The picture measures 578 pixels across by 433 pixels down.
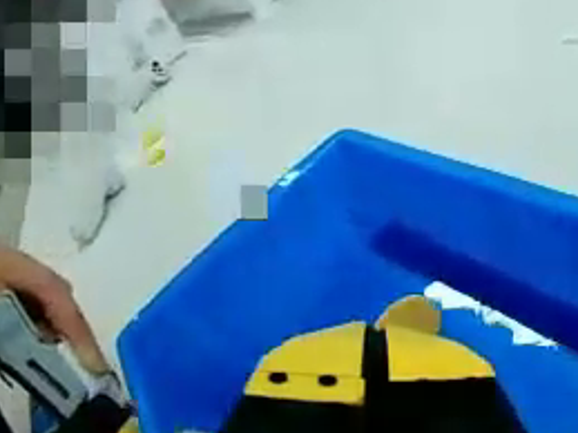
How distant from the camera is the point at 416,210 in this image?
8.92 inches

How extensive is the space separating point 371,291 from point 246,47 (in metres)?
0.631

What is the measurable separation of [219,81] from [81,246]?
0.332m

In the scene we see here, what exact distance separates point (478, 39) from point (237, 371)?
337 mm

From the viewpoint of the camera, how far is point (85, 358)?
0.220m

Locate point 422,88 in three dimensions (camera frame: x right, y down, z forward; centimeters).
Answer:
(11.2, -10.6, 37.3)

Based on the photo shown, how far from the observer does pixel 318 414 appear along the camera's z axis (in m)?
0.078

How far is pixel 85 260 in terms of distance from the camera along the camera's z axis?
1.682 feet

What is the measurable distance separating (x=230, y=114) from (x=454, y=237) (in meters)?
0.411

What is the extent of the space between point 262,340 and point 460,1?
1.341ft

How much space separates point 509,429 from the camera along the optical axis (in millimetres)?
68

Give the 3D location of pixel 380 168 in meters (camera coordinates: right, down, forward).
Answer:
(0.044, -0.023, 0.222)

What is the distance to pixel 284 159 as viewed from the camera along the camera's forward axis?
0.421 meters

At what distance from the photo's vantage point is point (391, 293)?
0.245 metres

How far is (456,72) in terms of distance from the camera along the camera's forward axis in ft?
1.180

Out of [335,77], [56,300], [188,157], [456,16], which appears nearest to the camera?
[56,300]

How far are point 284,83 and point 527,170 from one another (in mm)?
364

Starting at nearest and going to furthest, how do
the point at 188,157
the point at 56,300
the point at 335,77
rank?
the point at 56,300 → the point at 335,77 → the point at 188,157

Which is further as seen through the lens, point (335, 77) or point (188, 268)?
point (335, 77)

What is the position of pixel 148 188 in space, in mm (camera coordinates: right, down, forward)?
(-170, -27, 555)

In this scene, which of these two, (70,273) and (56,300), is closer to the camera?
(56,300)

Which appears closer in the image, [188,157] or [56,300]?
[56,300]

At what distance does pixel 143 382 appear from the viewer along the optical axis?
198 millimetres
